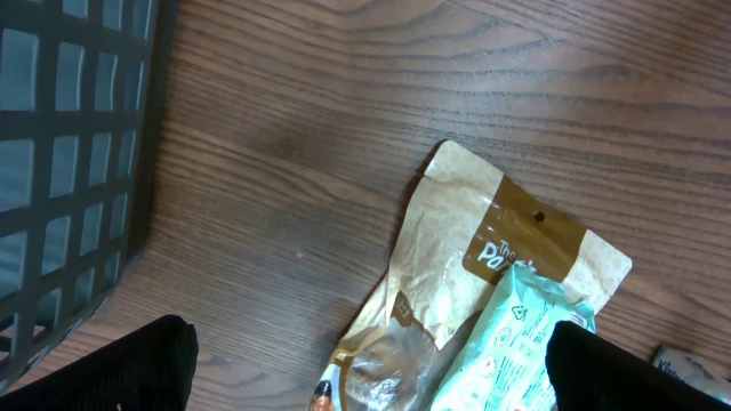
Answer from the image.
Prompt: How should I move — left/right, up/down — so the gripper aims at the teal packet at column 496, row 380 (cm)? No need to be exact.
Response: 8 cm to the right and 11 cm down

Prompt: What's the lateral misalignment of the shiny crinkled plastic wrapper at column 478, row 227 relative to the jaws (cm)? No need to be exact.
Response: 7 cm to the right

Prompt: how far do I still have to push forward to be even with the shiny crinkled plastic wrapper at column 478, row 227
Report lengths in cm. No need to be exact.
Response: ~12 cm

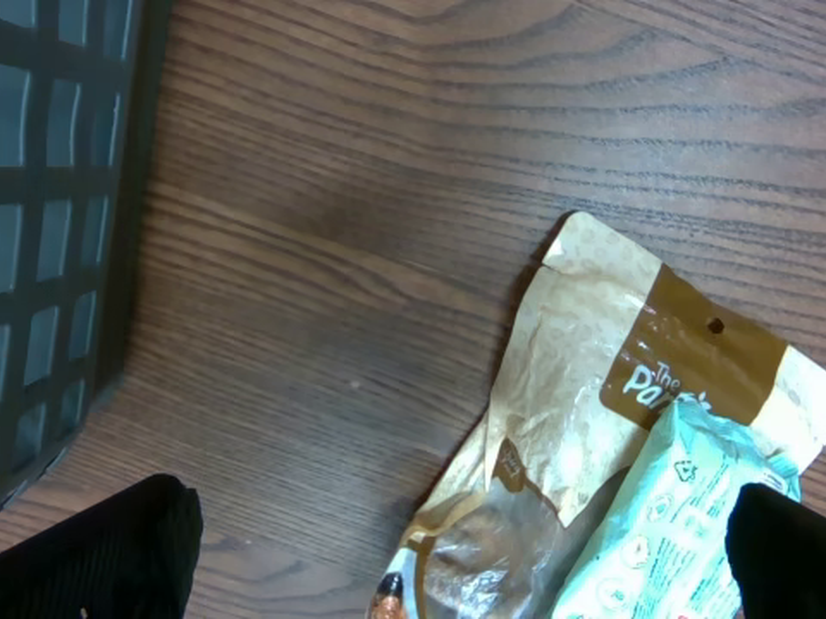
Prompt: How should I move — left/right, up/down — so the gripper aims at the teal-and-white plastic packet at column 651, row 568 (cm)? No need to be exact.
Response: 8 cm to the right and 11 cm down

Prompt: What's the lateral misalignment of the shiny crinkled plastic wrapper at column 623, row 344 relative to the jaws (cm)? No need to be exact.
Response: 7 cm to the right

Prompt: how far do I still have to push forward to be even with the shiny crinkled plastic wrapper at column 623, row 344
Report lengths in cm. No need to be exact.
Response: ~12 cm

